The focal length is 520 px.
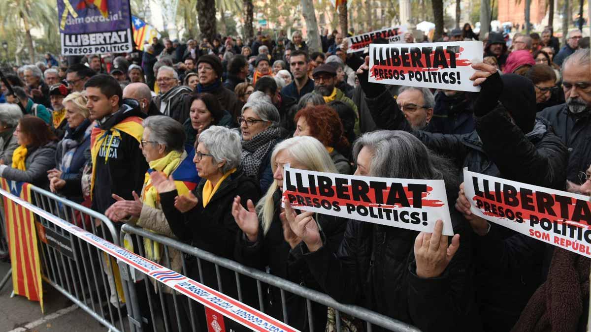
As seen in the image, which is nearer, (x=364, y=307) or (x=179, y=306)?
(x=364, y=307)

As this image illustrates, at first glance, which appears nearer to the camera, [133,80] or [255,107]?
[255,107]

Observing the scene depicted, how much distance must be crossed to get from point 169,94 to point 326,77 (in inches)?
83.3

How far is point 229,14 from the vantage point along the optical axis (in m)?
61.7

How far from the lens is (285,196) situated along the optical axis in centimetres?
259

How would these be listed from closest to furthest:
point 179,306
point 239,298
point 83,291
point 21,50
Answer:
point 239,298, point 179,306, point 83,291, point 21,50

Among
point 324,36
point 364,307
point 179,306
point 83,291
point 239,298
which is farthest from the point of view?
point 324,36

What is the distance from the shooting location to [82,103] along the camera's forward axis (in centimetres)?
521

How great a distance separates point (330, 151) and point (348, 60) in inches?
26.9

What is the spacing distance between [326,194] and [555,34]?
4823 cm

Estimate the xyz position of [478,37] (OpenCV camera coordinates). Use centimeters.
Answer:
(677, -476, 1900)

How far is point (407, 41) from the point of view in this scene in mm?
6926

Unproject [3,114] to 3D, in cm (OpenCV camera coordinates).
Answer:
(-340, -60, 599)

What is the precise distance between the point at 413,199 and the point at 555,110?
214cm

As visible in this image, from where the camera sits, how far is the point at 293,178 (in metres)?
2.55

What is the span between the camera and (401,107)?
3879 millimetres

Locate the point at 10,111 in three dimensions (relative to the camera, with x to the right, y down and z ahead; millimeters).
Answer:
(-3375, -646, 6090)

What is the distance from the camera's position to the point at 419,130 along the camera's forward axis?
372cm

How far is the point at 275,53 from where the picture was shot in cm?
1855

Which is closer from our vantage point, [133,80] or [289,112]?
[289,112]

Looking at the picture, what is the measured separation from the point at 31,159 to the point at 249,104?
2.64 meters

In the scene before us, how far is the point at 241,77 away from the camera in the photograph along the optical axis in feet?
27.5

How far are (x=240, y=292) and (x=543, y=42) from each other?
14022mm
